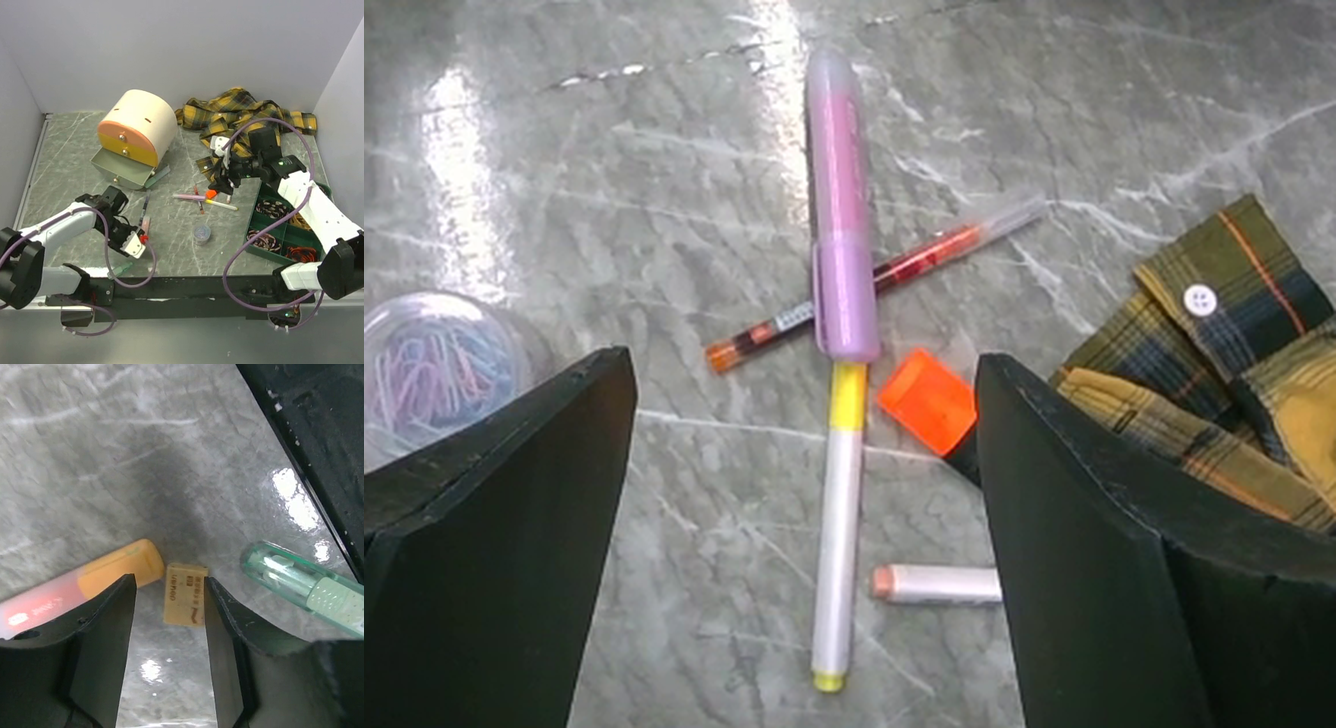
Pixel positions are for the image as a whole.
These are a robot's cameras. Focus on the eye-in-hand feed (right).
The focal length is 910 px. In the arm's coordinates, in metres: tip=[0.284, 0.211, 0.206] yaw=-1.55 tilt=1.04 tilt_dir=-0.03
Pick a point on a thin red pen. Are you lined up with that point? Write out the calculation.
Thin red pen: at (963, 245)
Where the gripper would land, going straight down: (776, 393)
Offset right in the image ≈ 0.071 m
Offset up in the image ≈ 0.057 m
Image right, in the arm's axes = (cos(yaw), sin(yaw)) = (cos(-1.55), sin(-1.55)) = (0.021, -1.000)
Image up, in the arm's axes = (-sin(yaw), cos(yaw)) = (1.000, 0.021)
Move = offset right · image right + offset up · image up = 0.071 · (0.021, -1.000) + 0.057 · (1.000, 0.021) = (0.058, -0.070) m
New position = tip + move = (0.284, 0.211) + (0.058, -0.070) = (0.342, 0.141) m
Distance to move = √(0.058² + (-0.070)²) = 0.091 m
Lined up (within 0.02 m)? 0.091 ≥ 0.02, so no
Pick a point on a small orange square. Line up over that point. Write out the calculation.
Small orange square: at (927, 397)
Where the gripper would land, going straight down: (776, 393)
Offset right in the image ≈ 0.055 m
Offset up in the image ≈ -0.001 m
Image right, in the arm's axes = (cos(yaw), sin(yaw)) = (cos(-1.55), sin(-1.55)) = (0.021, -1.000)
Image up, in the arm's axes = (-sin(yaw), cos(yaw)) = (1.000, 0.021)
Move = offset right · image right + offset up · image up = 0.055 · (0.021, -1.000) + (-0.001) · (1.000, 0.021) = (0.000, -0.055) m
New position = tip + move = (0.284, 0.211) + (0.000, -0.055) = (0.284, 0.156) m
Distance to move = √(0.000² + (-0.055)²) = 0.055 m
Lined up to begin with (within 0.02 m)? 0.055 ≥ 0.02, so no
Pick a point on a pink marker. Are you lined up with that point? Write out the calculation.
Pink marker: at (842, 208)
Where the gripper would land, going straight down: (776, 393)
Offset right in the image ≈ 0.022 m
Offset up in the image ≈ 0.066 m
Image right, in the arm's axes = (cos(yaw), sin(yaw)) = (cos(-1.55), sin(-1.55)) = (0.021, -1.000)
Image up, in the arm's axes = (-sin(yaw), cos(yaw)) = (1.000, 0.021)
Move = offset right · image right + offset up · image up = 0.022 · (0.021, -1.000) + 0.066 · (1.000, 0.021) = (0.066, -0.021) m
New position = tip + move = (0.284, 0.211) + (0.066, -0.021) = (0.350, 0.190) m
Distance to move = √(0.066² + (-0.021)²) = 0.069 m
Lined up (within 0.02 m)? 0.069 ≥ 0.02, so no
